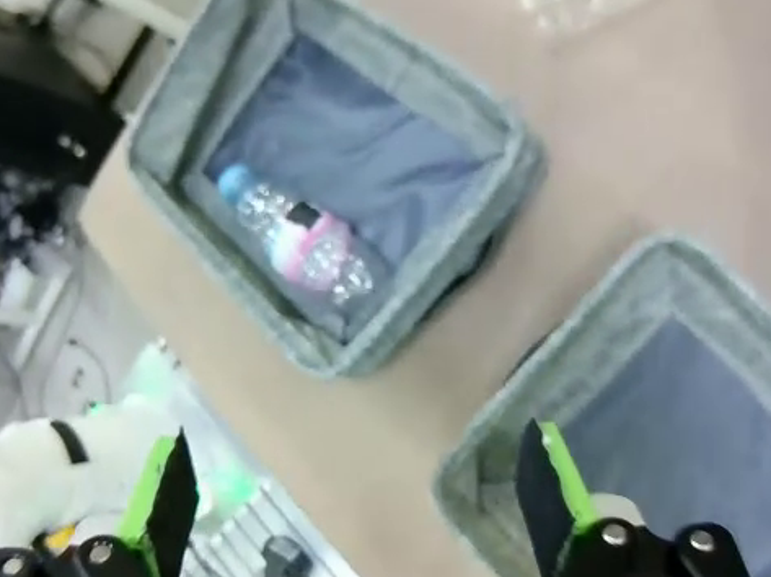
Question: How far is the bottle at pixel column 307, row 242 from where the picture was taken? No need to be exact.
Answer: 42 cm

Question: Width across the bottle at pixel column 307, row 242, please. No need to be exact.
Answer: 5 cm

